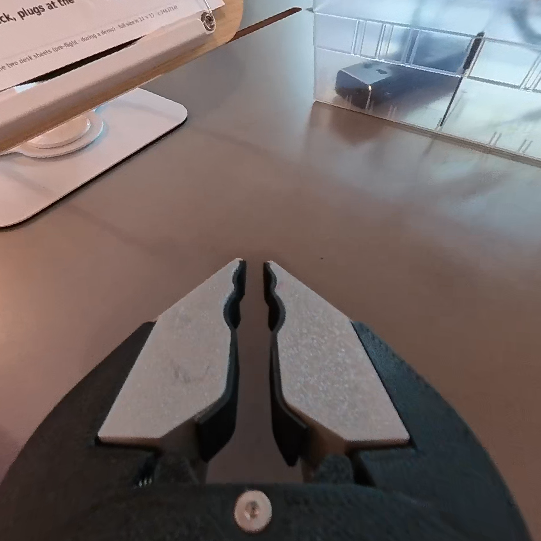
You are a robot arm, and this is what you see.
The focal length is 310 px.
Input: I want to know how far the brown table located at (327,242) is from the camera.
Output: 23.6 centimetres.
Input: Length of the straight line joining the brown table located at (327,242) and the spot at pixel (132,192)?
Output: 17.2 centimetres.
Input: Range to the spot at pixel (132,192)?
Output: 27.2 centimetres.
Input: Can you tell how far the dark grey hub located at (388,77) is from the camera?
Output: 30.6 centimetres.
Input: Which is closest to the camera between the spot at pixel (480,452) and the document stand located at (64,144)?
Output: The spot at pixel (480,452).
